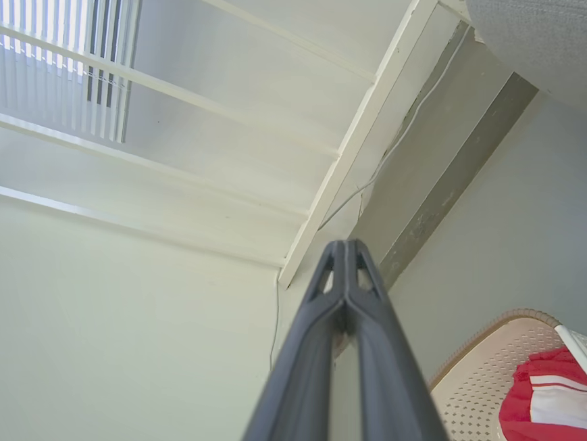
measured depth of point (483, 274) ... 57.8 cm
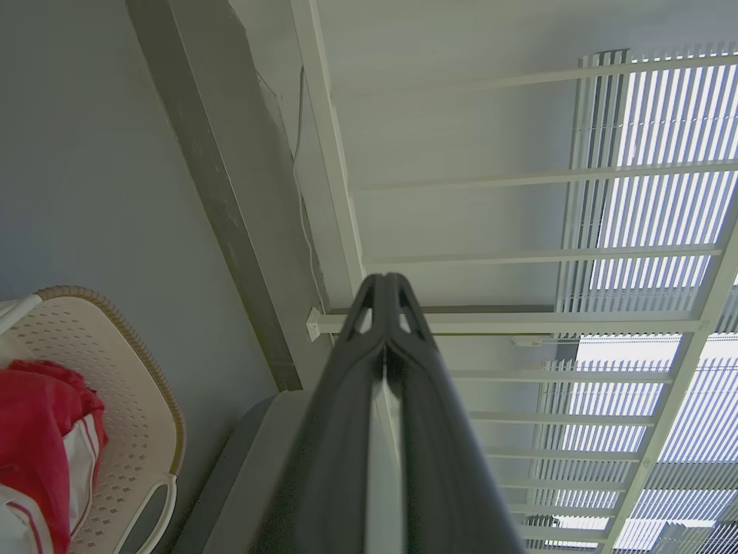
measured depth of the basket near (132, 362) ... 43.2 cm
